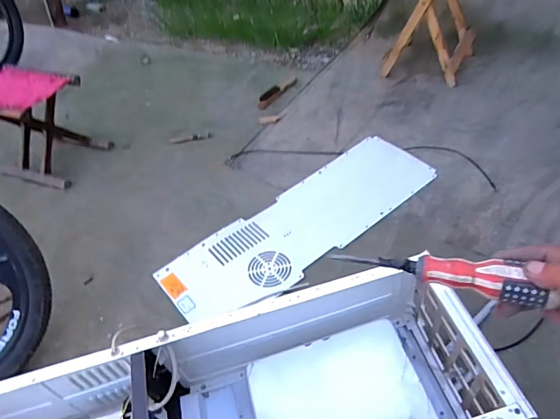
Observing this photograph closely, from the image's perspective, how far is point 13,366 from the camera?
3.120 feet

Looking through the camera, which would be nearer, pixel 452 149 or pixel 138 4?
pixel 452 149

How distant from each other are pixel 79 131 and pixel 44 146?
0.161 m

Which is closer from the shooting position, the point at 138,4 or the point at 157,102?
the point at 157,102

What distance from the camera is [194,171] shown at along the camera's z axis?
1418mm

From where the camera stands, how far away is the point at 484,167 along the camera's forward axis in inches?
51.25

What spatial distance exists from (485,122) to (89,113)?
4.984 ft

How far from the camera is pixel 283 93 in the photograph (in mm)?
1716

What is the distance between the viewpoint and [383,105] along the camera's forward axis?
1588 millimetres

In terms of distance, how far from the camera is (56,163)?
1.515m

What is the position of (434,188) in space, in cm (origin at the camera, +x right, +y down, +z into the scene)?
(46.8, -6.3, 124.5)

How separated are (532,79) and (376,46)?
26.66 inches

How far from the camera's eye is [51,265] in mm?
1186

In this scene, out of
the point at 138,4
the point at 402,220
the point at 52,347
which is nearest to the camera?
the point at 52,347

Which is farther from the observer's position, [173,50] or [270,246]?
[173,50]

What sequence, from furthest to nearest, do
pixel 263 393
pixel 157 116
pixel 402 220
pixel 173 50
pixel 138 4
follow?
pixel 138 4, pixel 173 50, pixel 157 116, pixel 402 220, pixel 263 393

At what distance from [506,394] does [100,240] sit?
110.1cm

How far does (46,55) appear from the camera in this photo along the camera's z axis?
2059mm

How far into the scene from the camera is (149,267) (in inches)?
46.02

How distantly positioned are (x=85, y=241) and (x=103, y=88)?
0.884m

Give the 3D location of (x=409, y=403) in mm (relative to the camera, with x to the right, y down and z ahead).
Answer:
(215, 322, 664)

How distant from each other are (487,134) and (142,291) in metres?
1.225

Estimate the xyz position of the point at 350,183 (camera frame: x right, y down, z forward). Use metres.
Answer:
(0.223, -0.080, 1.298)
